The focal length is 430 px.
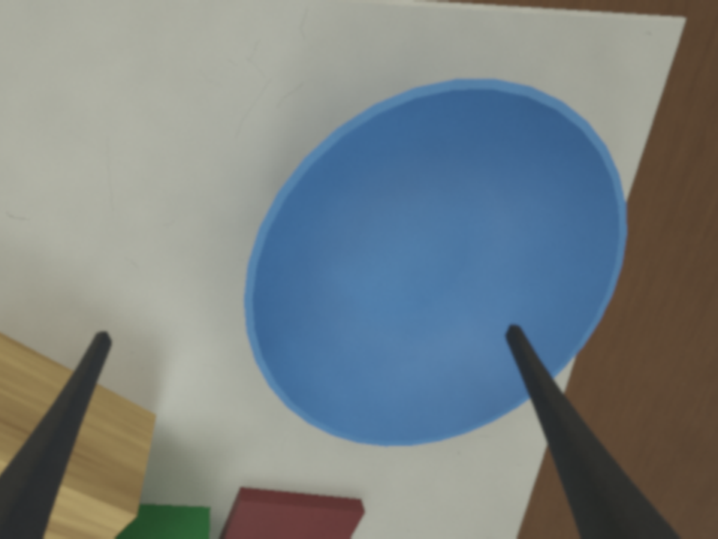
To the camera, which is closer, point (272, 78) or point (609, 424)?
point (272, 78)

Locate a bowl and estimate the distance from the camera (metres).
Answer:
(434, 261), 0.208 metres

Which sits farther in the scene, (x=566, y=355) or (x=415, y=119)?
(x=566, y=355)

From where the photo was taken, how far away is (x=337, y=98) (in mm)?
169

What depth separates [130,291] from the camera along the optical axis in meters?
0.18

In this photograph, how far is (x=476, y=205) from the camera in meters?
0.20

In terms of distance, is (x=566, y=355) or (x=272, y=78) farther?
(x=566, y=355)

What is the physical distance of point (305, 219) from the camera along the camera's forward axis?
0.555 ft

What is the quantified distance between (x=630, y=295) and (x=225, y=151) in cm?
175.8

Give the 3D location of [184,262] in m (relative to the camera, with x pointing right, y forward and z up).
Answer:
(-0.075, 0.178, 0.003)

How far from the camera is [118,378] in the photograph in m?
0.19

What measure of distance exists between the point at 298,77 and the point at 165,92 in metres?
0.05

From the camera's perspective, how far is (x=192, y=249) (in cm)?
17.7

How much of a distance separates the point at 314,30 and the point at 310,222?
70 mm

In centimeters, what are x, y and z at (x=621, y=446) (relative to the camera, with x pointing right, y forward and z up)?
(111.9, 198.7, -76.3)

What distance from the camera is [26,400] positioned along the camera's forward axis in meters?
0.15

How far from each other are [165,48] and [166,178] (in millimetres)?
46

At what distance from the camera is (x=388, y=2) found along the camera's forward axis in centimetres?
16.1
